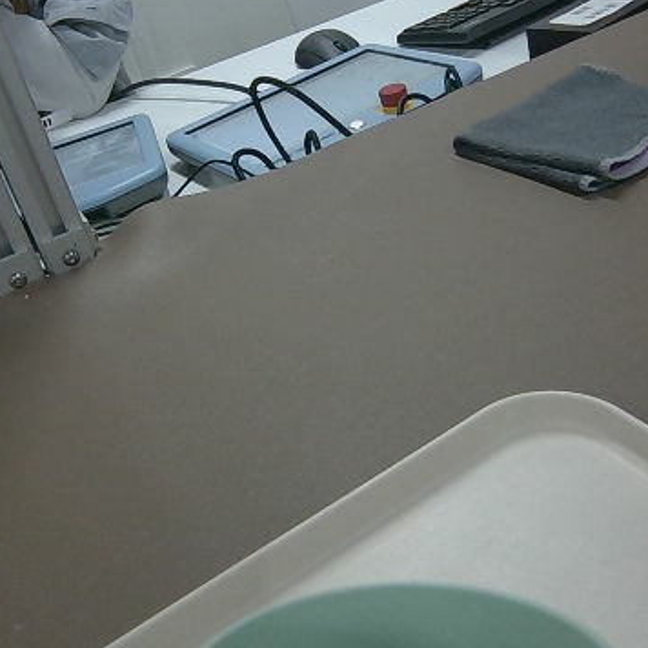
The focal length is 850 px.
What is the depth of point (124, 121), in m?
1.022
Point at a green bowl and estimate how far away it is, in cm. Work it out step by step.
Position in the image: (370, 630)
Endpoints: (228, 630), (587, 630)
Size in pixels = 587 - 228 = 359 px
Real size: about 10.9 cm
Depth = focal length * real size / size in pixels = 850 * 10.9 / 359 = 25.8 cm
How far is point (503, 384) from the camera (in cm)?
34.5
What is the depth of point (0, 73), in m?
0.469
